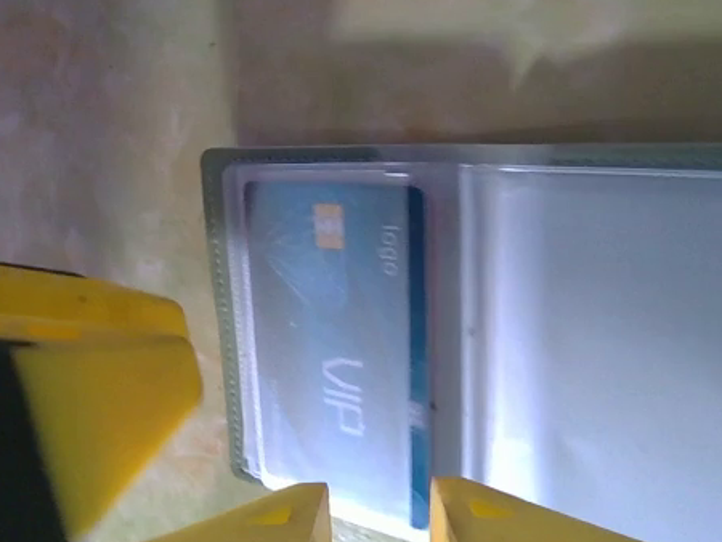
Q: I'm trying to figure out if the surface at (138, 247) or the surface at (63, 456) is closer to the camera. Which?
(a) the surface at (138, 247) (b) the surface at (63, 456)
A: (b) the surface at (63, 456)
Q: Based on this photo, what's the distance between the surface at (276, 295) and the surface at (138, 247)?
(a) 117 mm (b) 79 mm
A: (b) 79 mm
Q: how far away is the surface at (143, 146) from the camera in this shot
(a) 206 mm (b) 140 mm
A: (a) 206 mm
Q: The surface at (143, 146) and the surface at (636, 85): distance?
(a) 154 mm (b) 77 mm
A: (a) 154 mm
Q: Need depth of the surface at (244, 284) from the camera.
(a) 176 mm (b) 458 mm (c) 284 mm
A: (a) 176 mm
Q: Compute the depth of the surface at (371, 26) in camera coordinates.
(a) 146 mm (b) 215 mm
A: (a) 146 mm
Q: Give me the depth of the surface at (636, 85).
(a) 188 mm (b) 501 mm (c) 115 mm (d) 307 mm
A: (c) 115 mm
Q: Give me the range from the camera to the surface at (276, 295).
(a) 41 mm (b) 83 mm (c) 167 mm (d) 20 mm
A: (c) 167 mm
